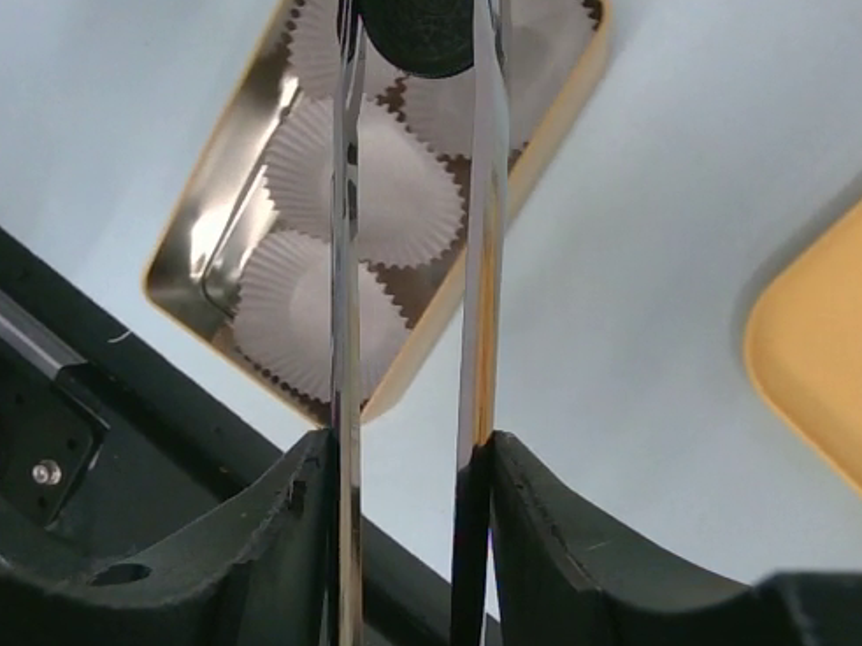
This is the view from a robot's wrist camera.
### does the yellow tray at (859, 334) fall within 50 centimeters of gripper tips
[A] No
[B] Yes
B

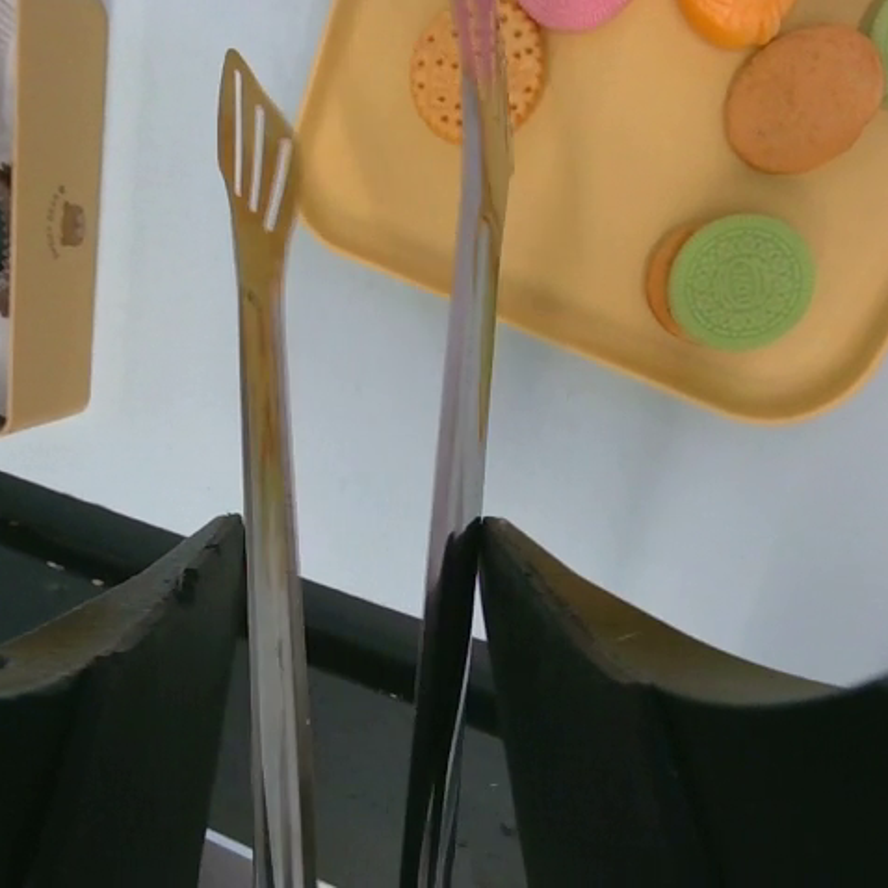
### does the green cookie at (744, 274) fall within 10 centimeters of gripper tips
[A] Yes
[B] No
B

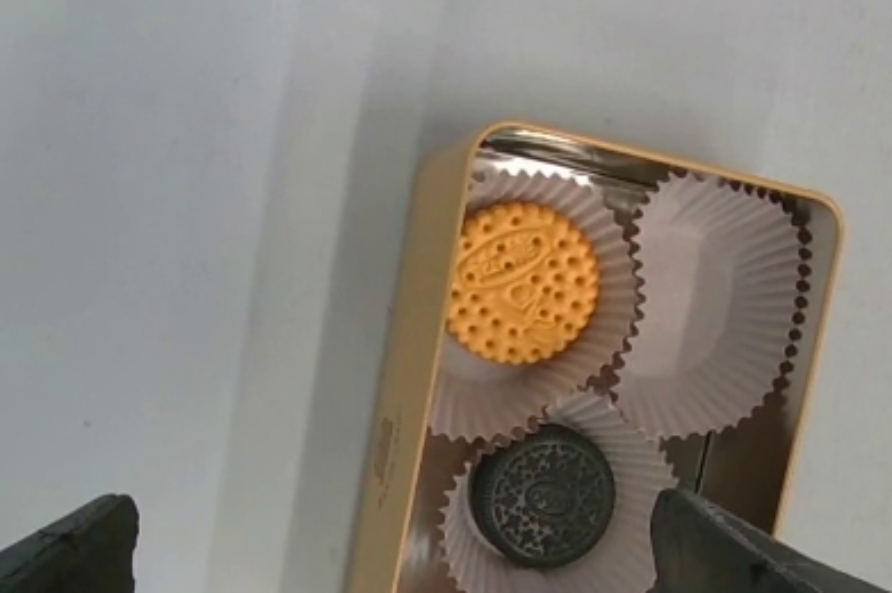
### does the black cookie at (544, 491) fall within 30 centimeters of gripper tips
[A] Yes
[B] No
A

